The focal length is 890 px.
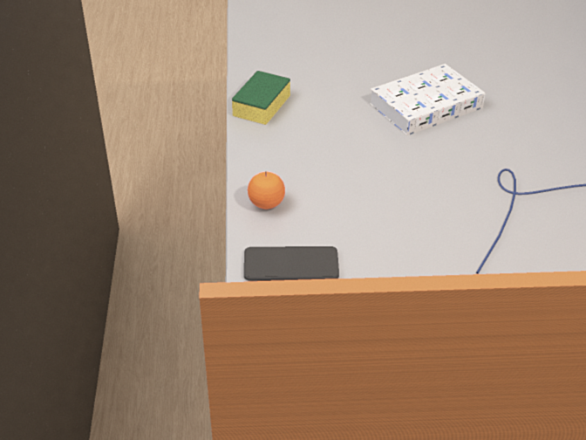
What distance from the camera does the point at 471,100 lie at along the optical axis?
5.287ft

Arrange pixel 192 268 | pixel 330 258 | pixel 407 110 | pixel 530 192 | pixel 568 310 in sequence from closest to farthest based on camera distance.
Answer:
pixel 568 310 → pixel 330 258 → pixel 530 192 → pixel 407 110 → pixel 192 268

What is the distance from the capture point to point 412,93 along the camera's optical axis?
1617 millimetres

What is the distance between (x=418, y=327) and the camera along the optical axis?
89.6 centimetres

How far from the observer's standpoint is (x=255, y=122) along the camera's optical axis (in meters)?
1.604

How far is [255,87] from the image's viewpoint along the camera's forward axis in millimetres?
1620

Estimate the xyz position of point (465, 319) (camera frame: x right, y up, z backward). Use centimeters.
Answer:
(17.2, -9.9, -89.1)

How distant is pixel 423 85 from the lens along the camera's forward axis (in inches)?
64.54

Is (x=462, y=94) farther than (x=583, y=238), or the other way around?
(x=462, y=94)

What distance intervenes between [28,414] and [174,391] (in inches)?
24.80

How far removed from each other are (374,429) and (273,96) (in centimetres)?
76.1

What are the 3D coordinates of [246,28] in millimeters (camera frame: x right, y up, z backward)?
(-98, 403, -1864)

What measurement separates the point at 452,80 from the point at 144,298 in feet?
3.339

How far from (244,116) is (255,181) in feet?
0.810

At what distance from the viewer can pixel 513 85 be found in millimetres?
1699

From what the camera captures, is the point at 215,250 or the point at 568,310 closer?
the point at 568,310

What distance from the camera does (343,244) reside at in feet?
4.461
